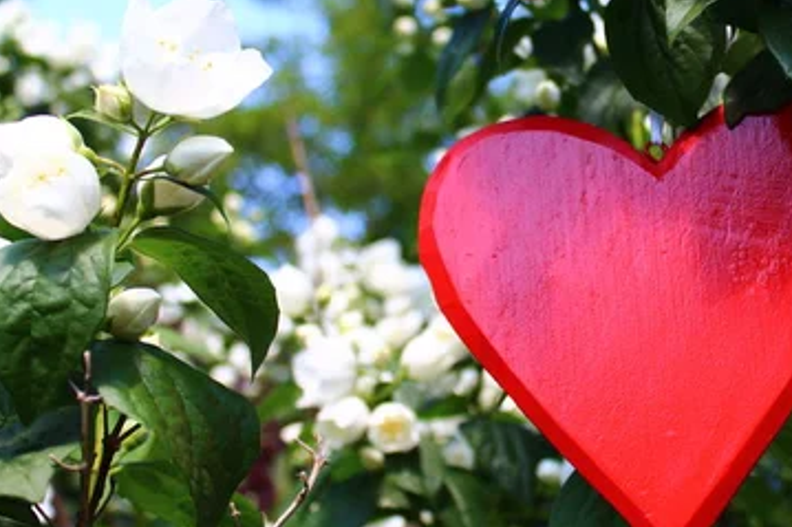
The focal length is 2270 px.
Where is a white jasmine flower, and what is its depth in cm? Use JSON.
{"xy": [188, 58], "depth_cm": 51.0}
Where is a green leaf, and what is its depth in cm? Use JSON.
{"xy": [184, 424], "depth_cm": 49.5}
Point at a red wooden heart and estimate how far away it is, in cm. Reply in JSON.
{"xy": [656, 289], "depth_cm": 54.1}
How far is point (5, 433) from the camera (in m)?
0.512
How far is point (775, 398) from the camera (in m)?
0.530
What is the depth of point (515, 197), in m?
0.546
